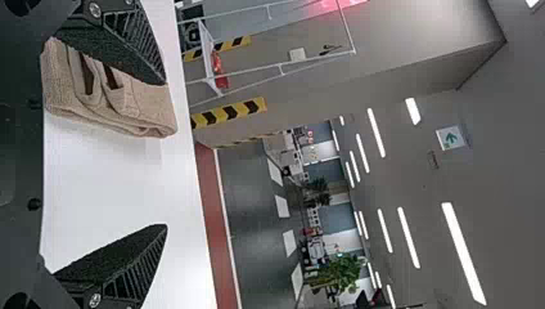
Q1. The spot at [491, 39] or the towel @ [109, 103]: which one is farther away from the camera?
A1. the spot at [491, 39]

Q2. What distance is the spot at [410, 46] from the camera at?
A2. 7.2 ft

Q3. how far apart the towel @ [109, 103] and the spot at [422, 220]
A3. 17.8 ft

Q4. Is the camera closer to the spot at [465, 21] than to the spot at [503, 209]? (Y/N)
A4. Y

